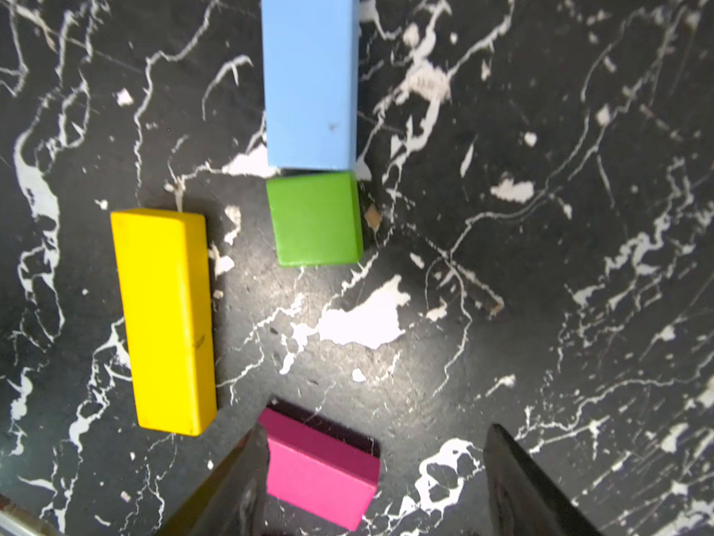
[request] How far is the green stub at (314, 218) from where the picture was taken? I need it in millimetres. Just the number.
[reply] 111
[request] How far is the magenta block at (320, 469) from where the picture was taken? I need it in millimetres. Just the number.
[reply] 136
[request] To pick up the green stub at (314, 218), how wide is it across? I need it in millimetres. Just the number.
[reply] 32
